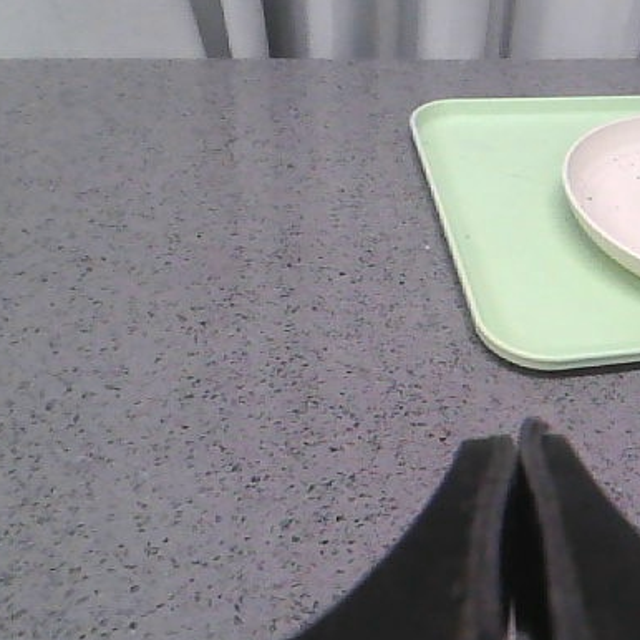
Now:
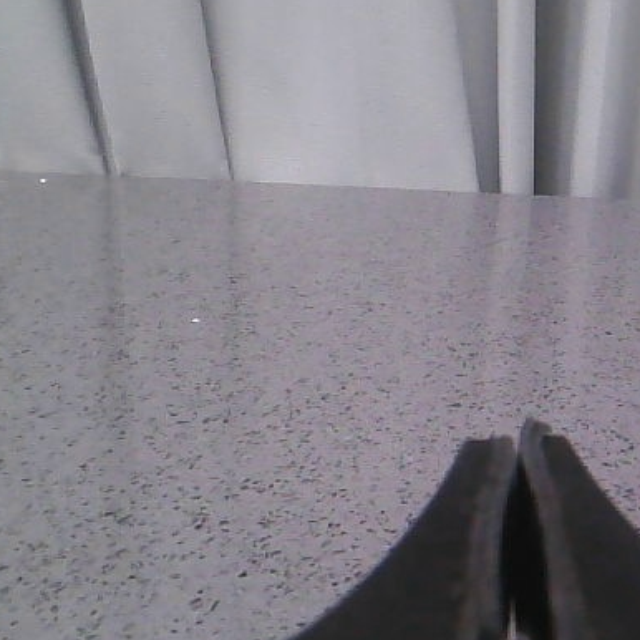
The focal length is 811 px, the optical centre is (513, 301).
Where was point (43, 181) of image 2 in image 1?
out of view
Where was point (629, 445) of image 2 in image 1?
[354, 421]
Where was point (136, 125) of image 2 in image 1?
out of view
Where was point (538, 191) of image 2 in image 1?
[273, 51]
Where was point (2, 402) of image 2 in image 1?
out of view
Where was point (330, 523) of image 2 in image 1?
[73, 565]
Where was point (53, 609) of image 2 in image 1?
out of view
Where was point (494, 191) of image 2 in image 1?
[223, 55]
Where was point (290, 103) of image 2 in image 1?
out of view
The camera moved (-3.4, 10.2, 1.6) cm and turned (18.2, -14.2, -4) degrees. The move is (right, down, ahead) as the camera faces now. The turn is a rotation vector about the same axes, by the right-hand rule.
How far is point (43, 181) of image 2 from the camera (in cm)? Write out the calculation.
Match in image 1: out of view, so can't triangulate
Depth ≈ 62.6 cm
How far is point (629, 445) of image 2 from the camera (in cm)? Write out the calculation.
Match in image 1: (354, 421)
Lens distortion: small
With the camera's turn undone = (354, 421) rotated by (-18.2, 14.2, 4) degrees = (535, 697)
Disparity in y = 697 - 445 = 252 px
Pixels from centre = 697 - 301 = 396 px
Depth = (focal length · move down - pixels from centre · move ahead) / disparity = (811 · 10.2 - 396 · 1.6) / 252 = (8272.2 - 633.6) / 252 = 7638.6 / 252 = 30.3 cm
